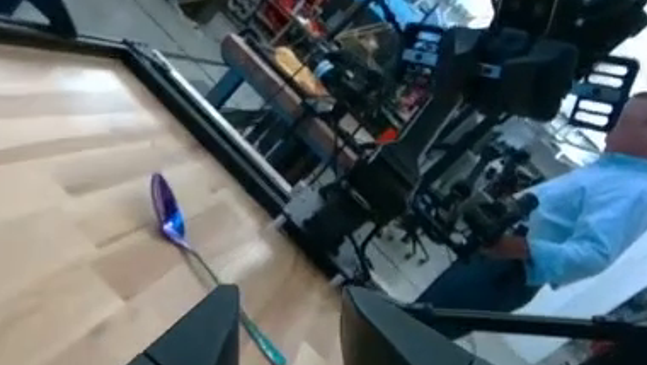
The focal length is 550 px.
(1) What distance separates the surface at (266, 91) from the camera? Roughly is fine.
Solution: About 185 centimeters.
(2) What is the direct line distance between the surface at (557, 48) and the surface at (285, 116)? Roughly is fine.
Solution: That's roughly 141 centimeters.
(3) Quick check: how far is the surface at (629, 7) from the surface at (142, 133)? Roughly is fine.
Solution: My estimate is 48 centimeters.
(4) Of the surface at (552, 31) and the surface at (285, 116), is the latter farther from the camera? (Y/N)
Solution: Y
